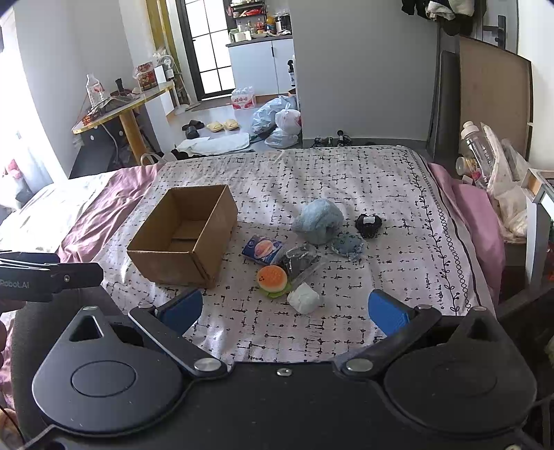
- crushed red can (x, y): crushed red can not found
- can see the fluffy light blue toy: yep
